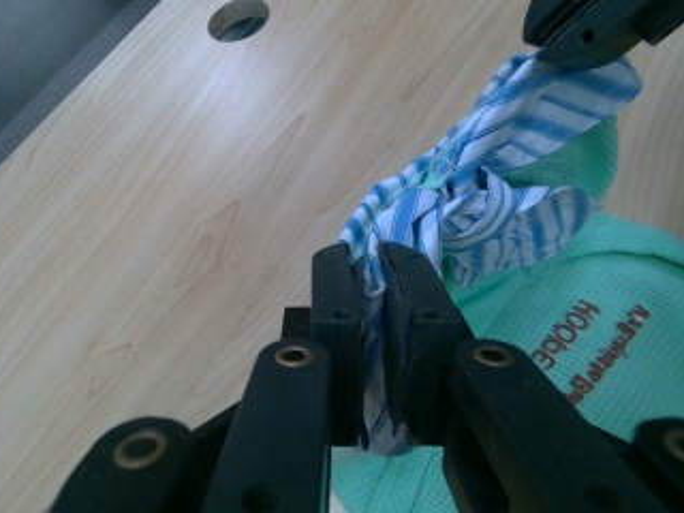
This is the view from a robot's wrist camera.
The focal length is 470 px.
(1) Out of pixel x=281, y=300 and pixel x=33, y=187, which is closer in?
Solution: Pixel x=281, y=300.
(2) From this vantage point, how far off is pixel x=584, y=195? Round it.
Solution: 12 centimetres.
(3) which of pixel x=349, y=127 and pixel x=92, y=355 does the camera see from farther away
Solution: Pixel x=349, y=127.
